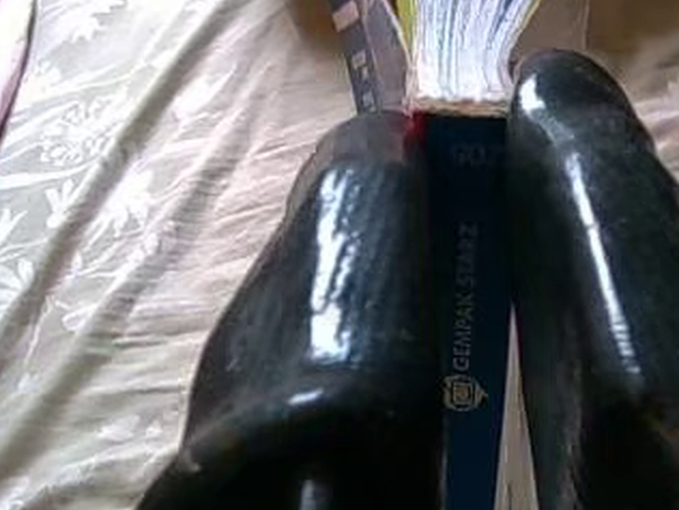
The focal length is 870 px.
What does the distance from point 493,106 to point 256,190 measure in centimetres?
54.4

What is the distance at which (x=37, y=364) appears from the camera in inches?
23.81

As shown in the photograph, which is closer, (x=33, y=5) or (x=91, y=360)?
(x=91, y=360)

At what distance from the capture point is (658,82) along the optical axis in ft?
1.723

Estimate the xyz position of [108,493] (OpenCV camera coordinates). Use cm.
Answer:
(-13.1, 13.6, 51.6)

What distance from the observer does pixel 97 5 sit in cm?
87.9

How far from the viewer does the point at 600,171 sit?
6.9 centimetres

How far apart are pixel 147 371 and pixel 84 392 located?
0.044 metres

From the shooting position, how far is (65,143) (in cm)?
75.5

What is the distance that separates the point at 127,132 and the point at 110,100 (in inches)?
2.31

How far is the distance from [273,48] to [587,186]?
0.678 m

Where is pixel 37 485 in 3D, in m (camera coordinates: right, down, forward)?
(-0.178, 0.136, 0.541)

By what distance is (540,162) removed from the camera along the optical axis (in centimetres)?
7.4

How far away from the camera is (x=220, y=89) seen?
2.347 ft

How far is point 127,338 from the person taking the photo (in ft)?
1.923

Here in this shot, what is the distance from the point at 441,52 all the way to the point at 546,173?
0.029 m

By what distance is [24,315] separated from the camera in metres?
0.642

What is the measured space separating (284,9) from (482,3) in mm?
672

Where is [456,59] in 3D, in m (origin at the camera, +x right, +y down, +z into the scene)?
(0.013, -0.022, 0.095)
